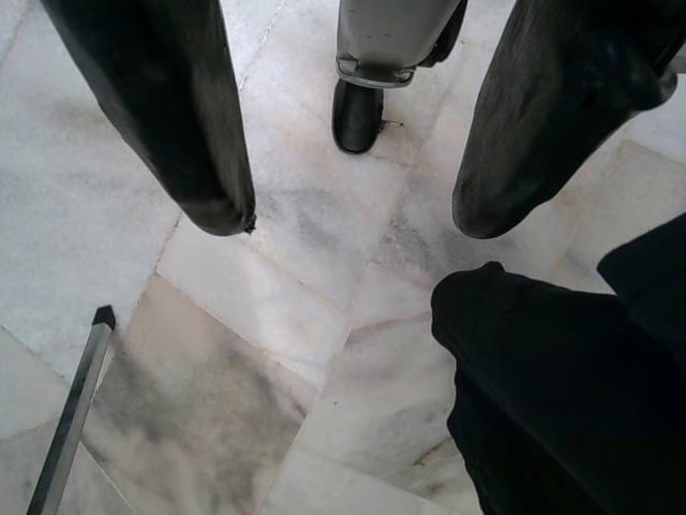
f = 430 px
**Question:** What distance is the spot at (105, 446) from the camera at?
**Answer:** The spot at (105, 446) appears at a camera distance of 658 mm.

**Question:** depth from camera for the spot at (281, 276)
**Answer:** The spot at (281, 276) sits 643 mm from the camera.

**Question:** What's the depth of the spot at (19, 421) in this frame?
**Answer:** The estimated depth of the spot at (19, 421) from the camera is 651 mm.

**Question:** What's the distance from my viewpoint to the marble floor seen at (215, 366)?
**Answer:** In camera coordinates, the marble floor seen at (215, 366) has a depth of 652 mm.

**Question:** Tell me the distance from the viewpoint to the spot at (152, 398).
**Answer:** The scene depth at the spot at (152, 398) is 653 mm.

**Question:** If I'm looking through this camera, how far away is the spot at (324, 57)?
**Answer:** The spot at (324, 57) is at a depth of 611 mm.

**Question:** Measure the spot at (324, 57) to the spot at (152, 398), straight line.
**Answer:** The 3D distance between the spot at (324, 57) and the spot at (152, 398) comes to 570 mm.

